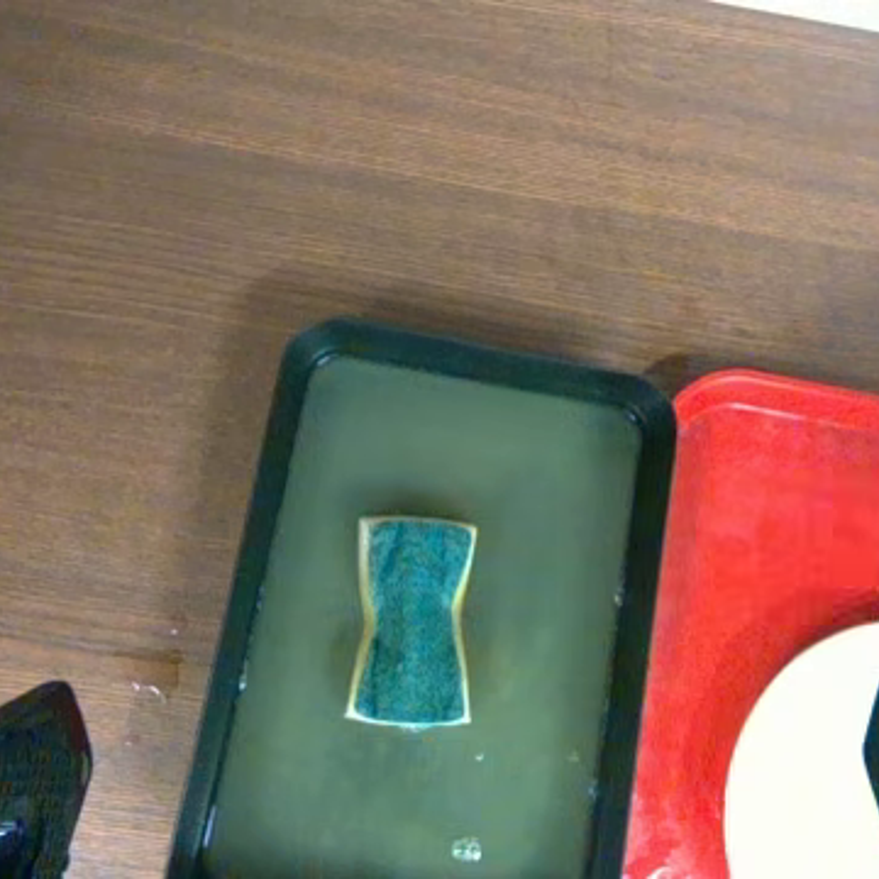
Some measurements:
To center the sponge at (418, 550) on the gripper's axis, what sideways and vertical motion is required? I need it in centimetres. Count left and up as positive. [3.0, -13.1]
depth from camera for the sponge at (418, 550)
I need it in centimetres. 36.0
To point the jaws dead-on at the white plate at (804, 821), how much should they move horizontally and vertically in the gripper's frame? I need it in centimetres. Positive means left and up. [-15.4, -25.9]
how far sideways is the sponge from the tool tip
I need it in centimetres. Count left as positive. 3.0
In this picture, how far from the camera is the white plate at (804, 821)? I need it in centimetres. 37.9
